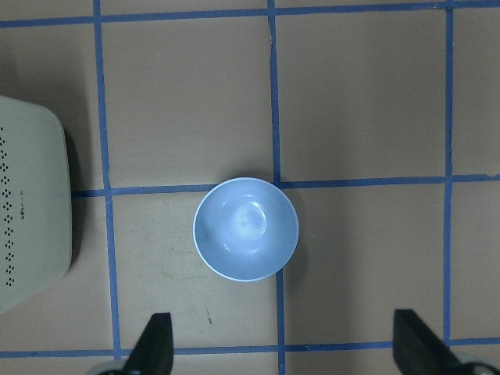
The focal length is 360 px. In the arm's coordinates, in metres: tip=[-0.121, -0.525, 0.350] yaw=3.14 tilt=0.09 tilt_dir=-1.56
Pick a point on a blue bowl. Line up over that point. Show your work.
Blue bowl: pixel (245, 226)
Spot straight below the gripper: (263, 223)
Offset right in the image ~ -0.026 m
Offset up in the image ~ -0.004 m
Image right, in the arm's axes = (cos(yaw), sin(yaw)) = (cos(3.14), sin(3.14)) = (-1.000, 0.002)
Image up, in the arm's axes = (-sin(yaw), cos(yaw)) = (-0.002, -1.000)
Move = offset right * image right + offset up * image up = -0.026 * (-1.000, 0.002) + (-0.004) * (-0.002, -1.000) = (0.026, 0.004) m
New position = tip + move = (-0.121, -0.525) + (0.026, 0.004) = (-0.095, -0.521) m
Distance to move = sqrt(0.026**2 + 0.004**2) = 0.026 m
Lined up to begin with (within 0.02 m)? 0.026 >= 0.02, so no
